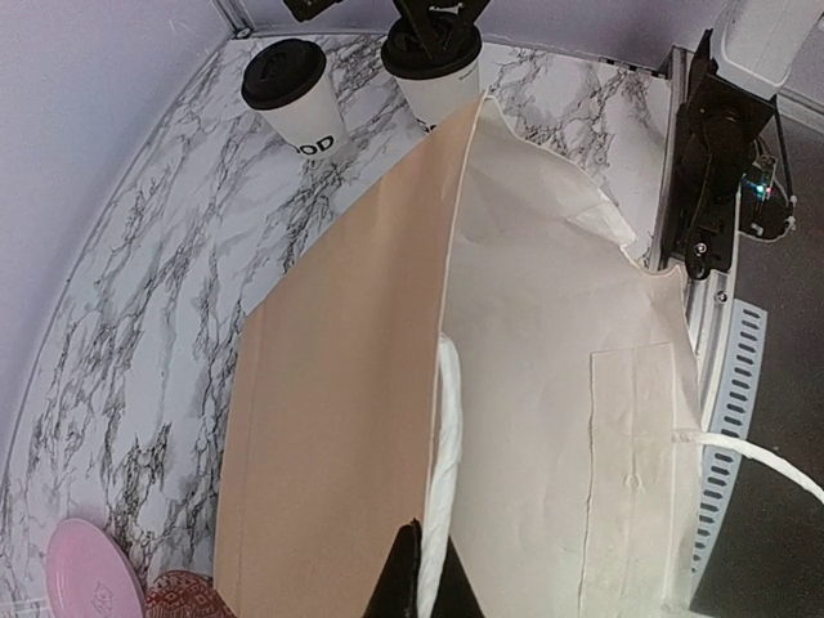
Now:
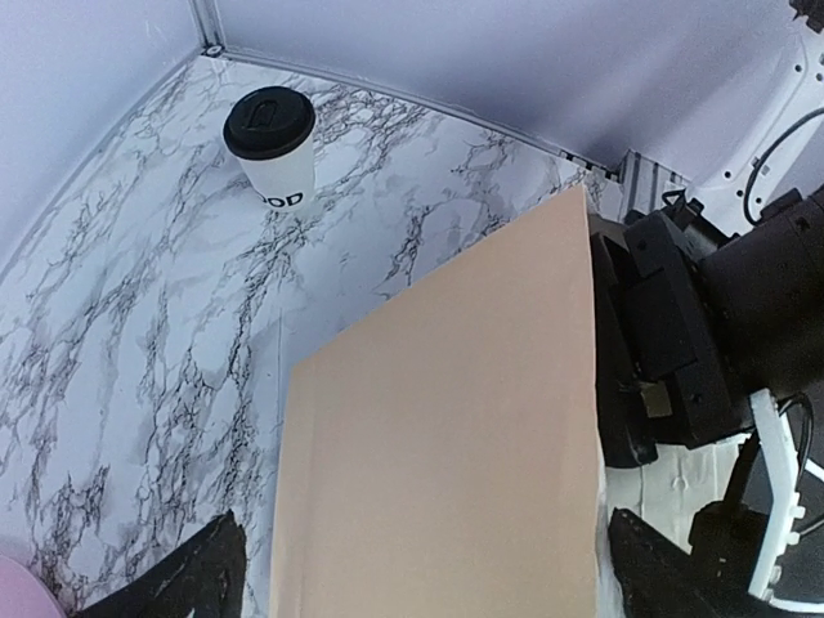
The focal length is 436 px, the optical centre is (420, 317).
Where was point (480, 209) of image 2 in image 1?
[517, 122]
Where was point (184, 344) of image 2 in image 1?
[234, 297]
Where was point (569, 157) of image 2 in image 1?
[610, 62]
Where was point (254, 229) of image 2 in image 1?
[292, 180]
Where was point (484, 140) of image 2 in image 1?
[514, 58]
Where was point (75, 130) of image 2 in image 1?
[122, 130]
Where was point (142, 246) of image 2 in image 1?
[192, 217]
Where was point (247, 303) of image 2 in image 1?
[290, 248]
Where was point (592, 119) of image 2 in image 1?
[625, 19]
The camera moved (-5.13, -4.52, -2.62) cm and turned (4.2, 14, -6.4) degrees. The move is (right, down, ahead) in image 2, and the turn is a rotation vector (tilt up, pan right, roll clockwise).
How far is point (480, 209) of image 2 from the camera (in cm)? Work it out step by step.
In image 1: (517, 122)
Lens distortion: too large to triangulate
Depth by eye ≈ 47.1 cm
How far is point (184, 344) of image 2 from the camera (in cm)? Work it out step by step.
In image 1: (234, 297)
Lens distortion: too large to triangulate
Depth by eye ≈ 39.0 cm
